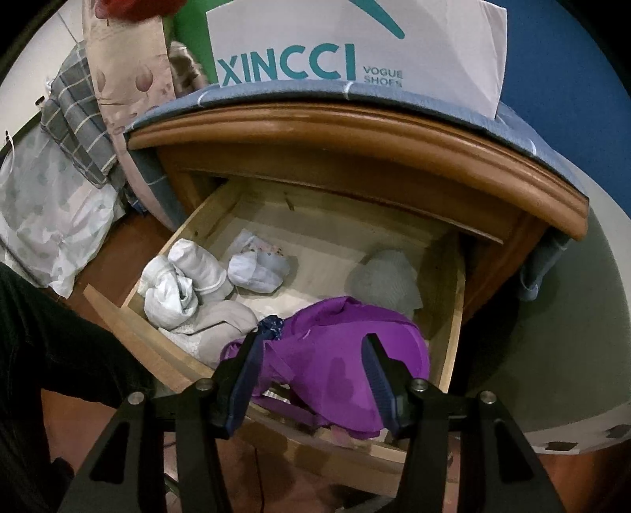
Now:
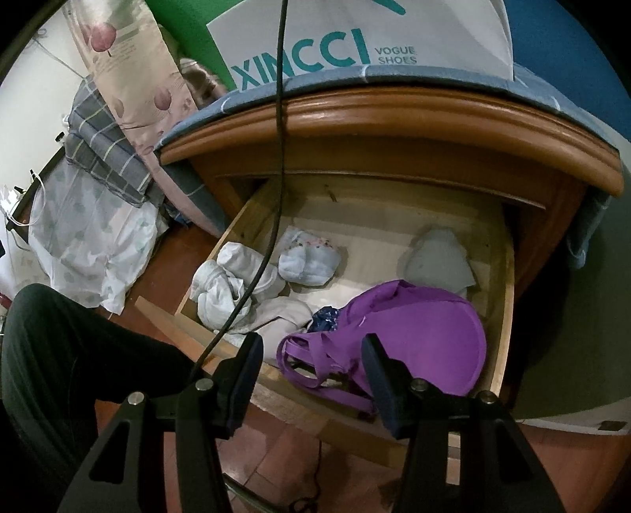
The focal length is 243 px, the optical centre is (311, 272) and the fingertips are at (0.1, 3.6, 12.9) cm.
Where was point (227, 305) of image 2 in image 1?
[174, 303]
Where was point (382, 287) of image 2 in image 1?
[329, 301]
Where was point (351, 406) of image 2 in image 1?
[291, 417]
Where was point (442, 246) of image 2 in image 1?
[393, 266]
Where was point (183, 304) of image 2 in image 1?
[130, 297]
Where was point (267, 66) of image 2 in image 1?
[253, 66]
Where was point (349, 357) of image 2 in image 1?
[291, 368]
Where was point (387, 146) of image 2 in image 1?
[354, 165]
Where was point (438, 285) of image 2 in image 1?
[385, 304]
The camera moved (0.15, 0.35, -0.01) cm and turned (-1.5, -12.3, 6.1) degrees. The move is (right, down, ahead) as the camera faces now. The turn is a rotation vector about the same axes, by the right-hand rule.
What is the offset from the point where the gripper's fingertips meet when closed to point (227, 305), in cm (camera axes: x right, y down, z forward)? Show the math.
Same point in image 1: (174, 303)
Lens distortion: too large to triangulate
Depth by eye ≈ 24.5 cm
Right of the camera ≈ -8.8 cm
Down from the camera ≈ 3.5 cm
From the fingertips = (right, down, depth) - fingertips = (-8.8, 3.5, 24.5) - (0.1, 3.6, 12.9) = (-8.9, -0.1, 11.6) cm
Between the fingers? no
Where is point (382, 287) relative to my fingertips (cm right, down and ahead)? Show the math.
Same point in image 1: (329, 301)
Lens distortion: small
Without the rotation = (329, 301) rotated by (1.5, 12.3, -6.1) degrees = (386, 291)
Shift in x = 386 - 382 = 4 px, too small to triangulate
Depth by eye ≈ 22.7 cm
Right of the camera ≈ 6.9 cm
Down from the camera ≈ 1.4 cm
From the fingertips = (right, down, depth) - fingertips = (6.9, 1.4, 22.7) - (0.1, 3.6, 12.9) = (6.8, -2.2, 9.8) cm
Between the fingers? no
